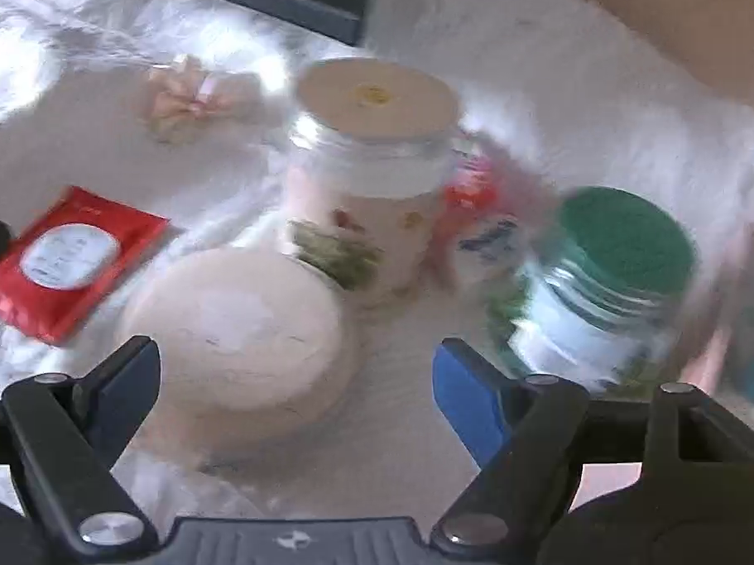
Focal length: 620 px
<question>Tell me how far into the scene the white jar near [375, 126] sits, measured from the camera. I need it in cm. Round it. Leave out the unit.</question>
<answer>24</answer>
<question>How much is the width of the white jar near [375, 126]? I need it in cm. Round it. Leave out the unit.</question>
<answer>7</answer>
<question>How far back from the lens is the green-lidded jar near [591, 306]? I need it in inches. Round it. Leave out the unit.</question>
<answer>8</answer>
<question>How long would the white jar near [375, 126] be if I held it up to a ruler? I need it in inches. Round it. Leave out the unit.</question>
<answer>4</answer>
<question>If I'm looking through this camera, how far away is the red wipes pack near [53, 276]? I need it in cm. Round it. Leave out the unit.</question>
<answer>28</answer>
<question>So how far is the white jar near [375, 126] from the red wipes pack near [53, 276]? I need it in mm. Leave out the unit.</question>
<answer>168</answer>
